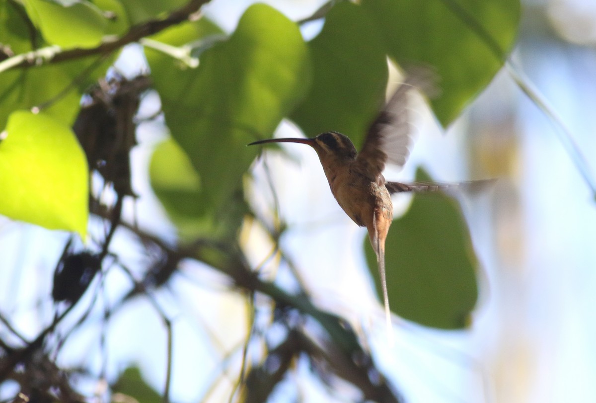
Input: Estimate the distance between the camera and the spot at pixel [454, 274]. Answer in mm. Roughly is fine.
Output: Approximately 587 millimetres
Input: Estimate the distance between the camera and the large heart-shaped leaf at [233, 95]. Answer in mm. Roughly is fine.
Output: Approximately 502 millimetres
Input: Estimate the distance between the camera and the hummingbird at [367, 171]. Answer in mm. Roughly is fine.
Output: Approximately 447 millimetres
